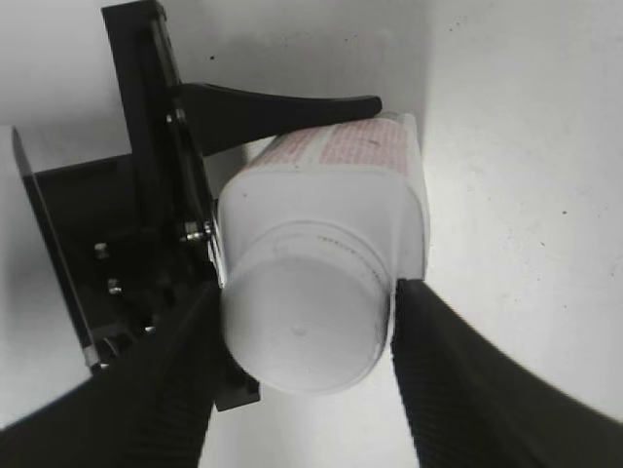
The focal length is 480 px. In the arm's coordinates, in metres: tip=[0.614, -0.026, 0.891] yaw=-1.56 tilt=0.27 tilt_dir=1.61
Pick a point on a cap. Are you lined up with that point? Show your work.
Cap: at (303, 331)
Spot straight below the gripper: (309, 316)
Offset right in the picture ≈ 0.002 m
Offset up in the picture ≈ 0.008 m, ignoring height (the point only appears below the landing spot because of the viewpoint)
Picture right, in the arm's axes = (cos(yaw), sin(yaw)) = (cos(-1.56), sin(-1.56)) = (0.011, -1.000)
Picture up, in the arm's axes = (-sin(yaw), cos(yaw)) = (1.000, 0.011)
Move = offset right × picture right + offset up × picture up = 0.002 × (0.011, -1.000) + 0.008 × (1.000, 0.011) = (0.008, -0.002) m
Target = tip + move = (0.614, -0.026) + (0.008, -0.002) = (0.622, -0.028) m
Distance to move = √(0.008² + (-0.002)²) = 0.008 m
Lined up (within 0.02 m)? 0.008 < 0.02, so yes
